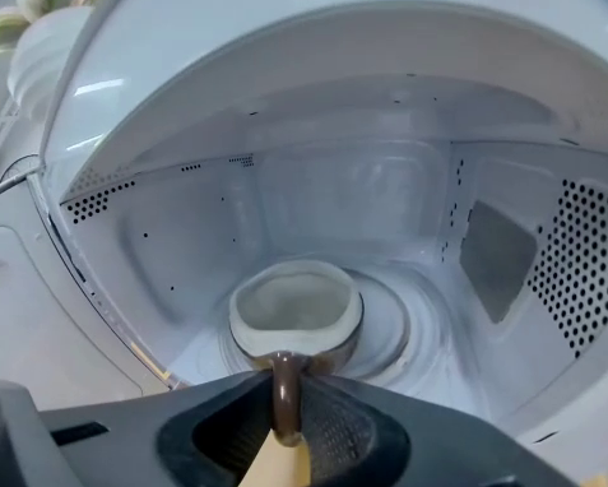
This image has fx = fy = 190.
real distance the brown cup at pixel column 295, row 311 to the spot at pixel column 453, row 335 - 16.1 centimetres
straight-line distance the spot at pixel column 467, row 298 to the spot at pixel column 298, row 202 - 26.1 centimetres
the spot at pixel column 149, row 349 to the spot at pixel column 173, row 216 dist - 13.5 centimetres
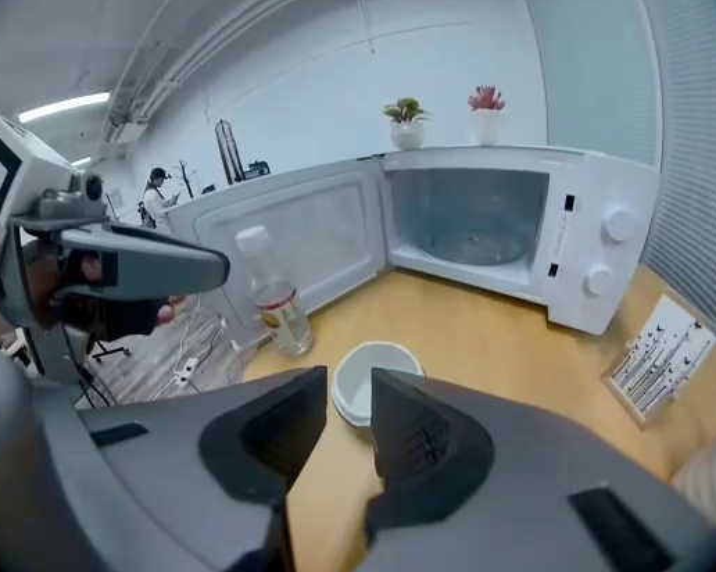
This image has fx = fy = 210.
real distance the desk at pixel column 496, row 324 to the spot at pixel column 459, row 147 - 28.4 centimetres
straight-line distance the spot at pixel column 365, row 197 to the spot at pixel column 232, row 174 - 120.5 centimetres
the spot at pixel column 411, row 217 to the spot at pixel column 505, row 164 dist - 27.8 centimetres
